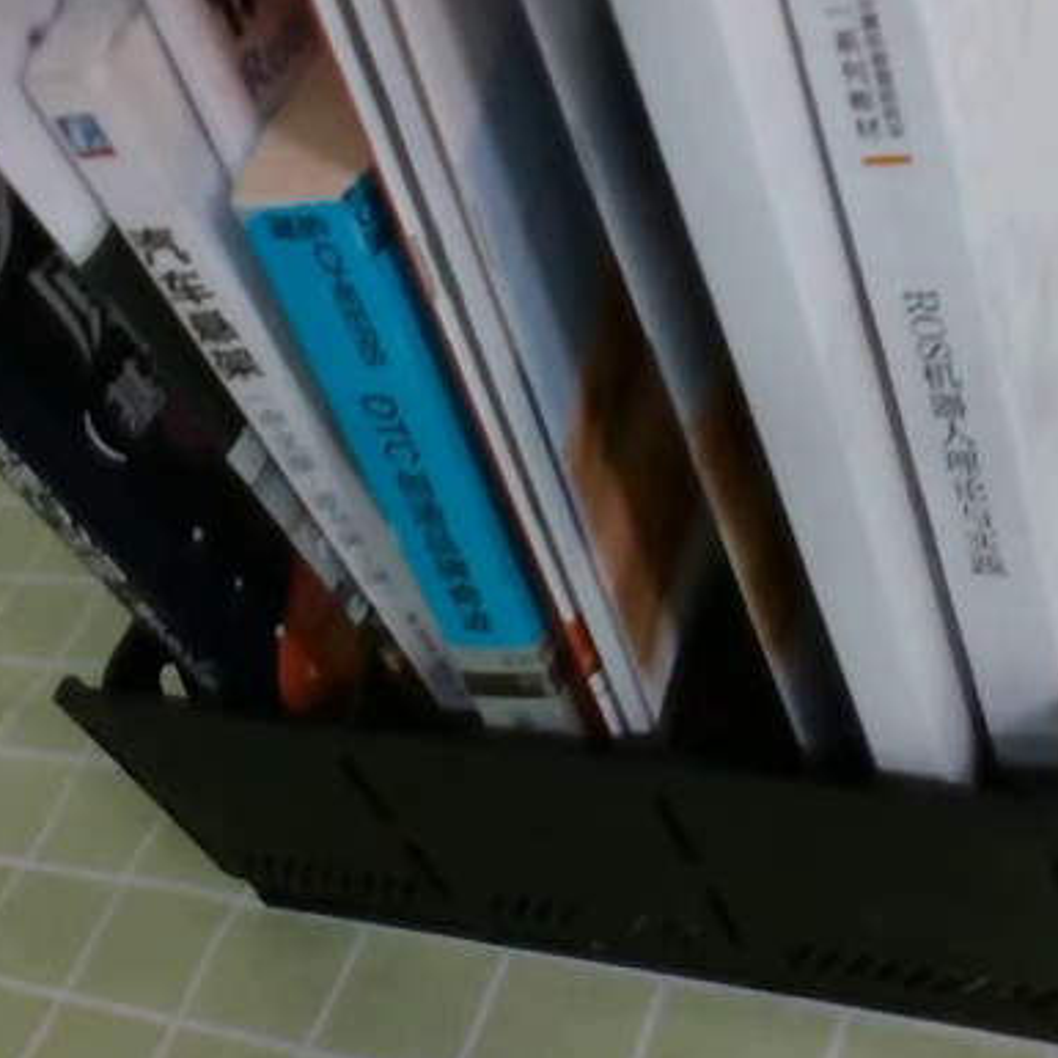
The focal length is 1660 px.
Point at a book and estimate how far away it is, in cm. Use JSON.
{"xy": [702, 28], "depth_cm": 21.5}
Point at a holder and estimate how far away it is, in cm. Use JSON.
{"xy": [982, 908], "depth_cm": 33.5}
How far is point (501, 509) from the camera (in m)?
0.31
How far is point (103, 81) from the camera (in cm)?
25.8
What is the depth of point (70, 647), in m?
0.62
